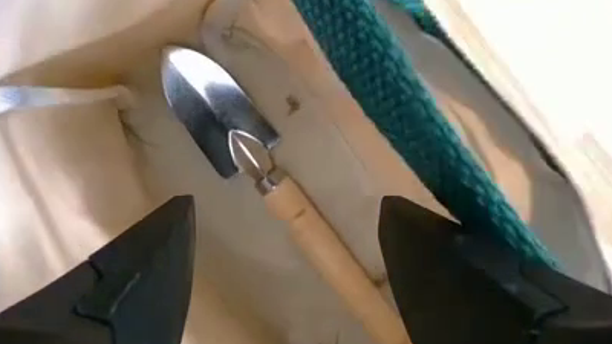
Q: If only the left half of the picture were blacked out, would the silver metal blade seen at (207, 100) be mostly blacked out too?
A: yes
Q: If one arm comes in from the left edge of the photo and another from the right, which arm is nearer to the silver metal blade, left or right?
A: left
